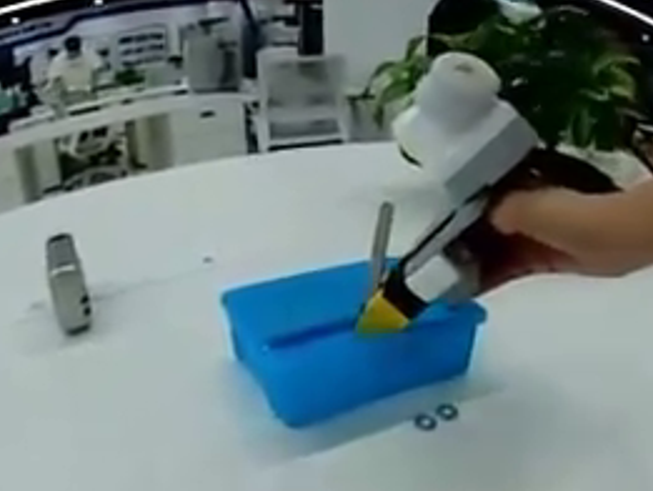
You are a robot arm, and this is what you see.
Estimate depth: point <293, 429>. Use cm. Number only. 32
What is the depth value of point <48, 36>, in cm? Number only. 475
How far back from the lens is point <213, 88>, in cm? Number only. 323
How far is point <33, 346> from me, looking through this camera, in cm? Number only. 43
what is distance of point <6, 201> to the camera
Use cm. Number only. 223
Compared to point <476, 161>, how much farther from the lens is point <213, 146>, in cm? Number only. 242
What's the spatial distance between point <476, 161> and point <33, 346>, in cm? Number only. 40
